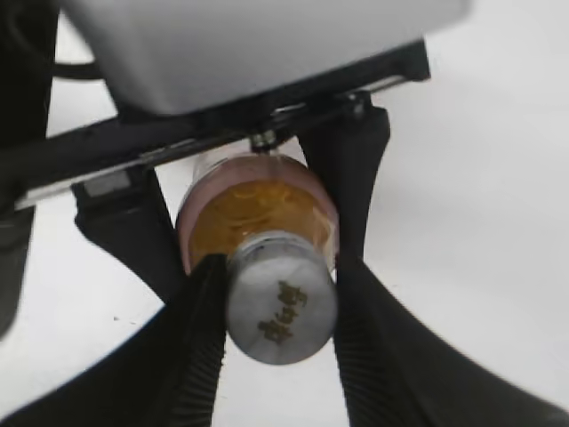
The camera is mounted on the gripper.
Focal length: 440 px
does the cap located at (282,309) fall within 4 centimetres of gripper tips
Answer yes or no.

yes

